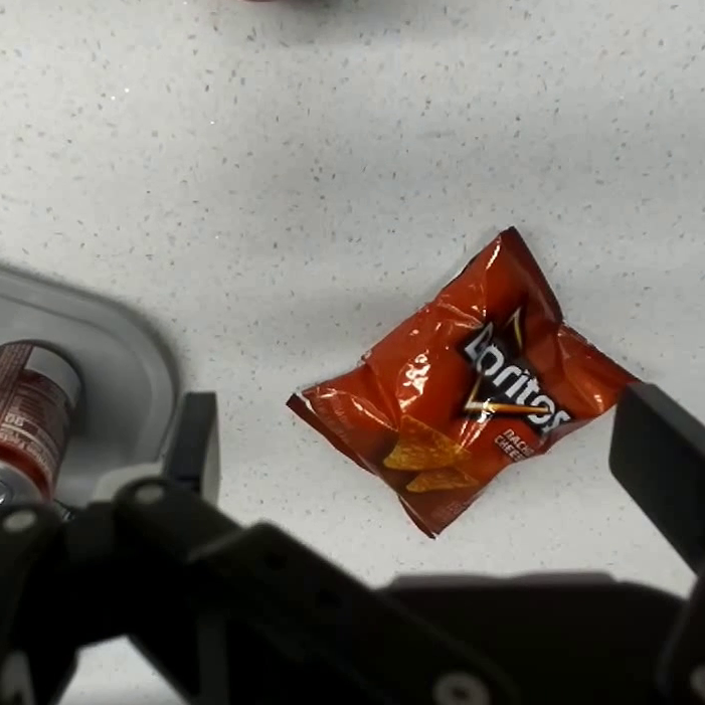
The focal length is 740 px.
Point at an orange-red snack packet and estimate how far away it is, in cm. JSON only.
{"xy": [462, 393], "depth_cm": 38.2}
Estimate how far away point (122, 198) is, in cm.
36.3
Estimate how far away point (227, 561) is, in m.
0.09
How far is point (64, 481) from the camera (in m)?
0.44
